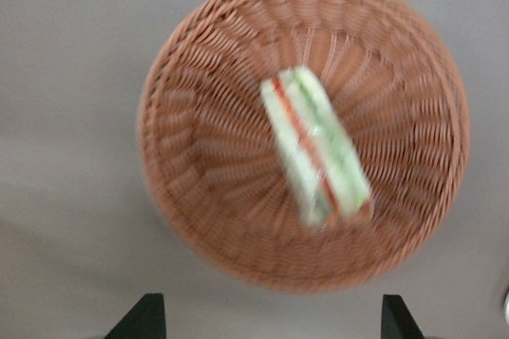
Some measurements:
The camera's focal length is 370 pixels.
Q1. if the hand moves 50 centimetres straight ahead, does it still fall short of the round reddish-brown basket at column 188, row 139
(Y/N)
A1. N

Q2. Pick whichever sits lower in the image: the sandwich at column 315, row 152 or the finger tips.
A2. The finger tips

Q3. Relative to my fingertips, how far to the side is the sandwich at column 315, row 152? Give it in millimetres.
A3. Right by 22 millimetres

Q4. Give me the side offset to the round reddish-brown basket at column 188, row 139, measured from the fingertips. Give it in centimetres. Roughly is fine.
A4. Left by 10 centimetres

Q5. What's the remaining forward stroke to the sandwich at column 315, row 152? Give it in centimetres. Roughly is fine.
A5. Around 13 centimetres

